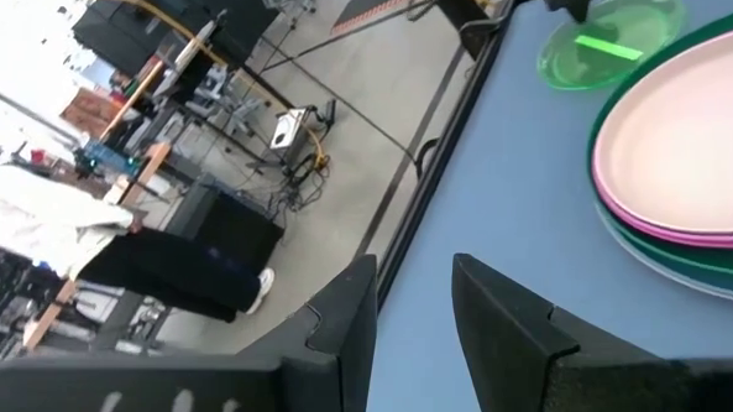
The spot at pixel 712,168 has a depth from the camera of 0.30 metres.
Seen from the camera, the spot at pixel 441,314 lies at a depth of 0.43 metres.
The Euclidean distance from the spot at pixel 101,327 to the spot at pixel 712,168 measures 2.87 metres.
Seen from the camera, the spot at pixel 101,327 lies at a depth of 2.38 metres.
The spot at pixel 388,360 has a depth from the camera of 0.45 metres.
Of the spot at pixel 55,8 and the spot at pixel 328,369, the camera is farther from the spot at pixel 55,8.
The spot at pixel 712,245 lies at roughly 0.26 metres from the camera.
